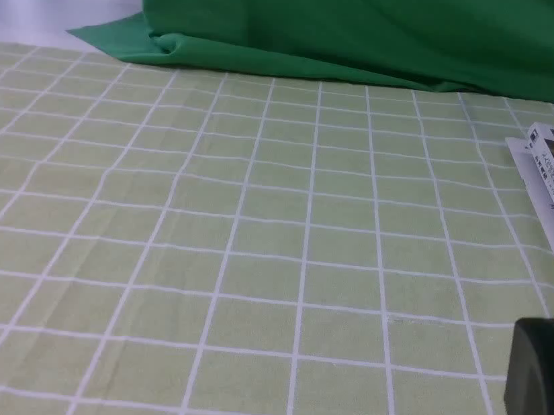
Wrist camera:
Query: please estimate depth for the cloth near x=166, y=228
Measure in cm. A rough figure will do. Format: JSON
Result: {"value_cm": 42}
Query: Give the depth of the point at x=534, y=47 relative to the camera. Measure in cm. A rough figure will do. Format: JSON
Result: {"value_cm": 60}
Query: Where along the depth axis is the point at x=3, y=287, counting from the camera? Measure in cm. A rough figure will do. Format: JSON
Result: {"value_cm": 37}
Query: Please give distance of the cloth near x=166, y=228 from the point at x=389, y=269. Measure in cm. A rough figure will do. Format: JSON
Result: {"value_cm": 15}
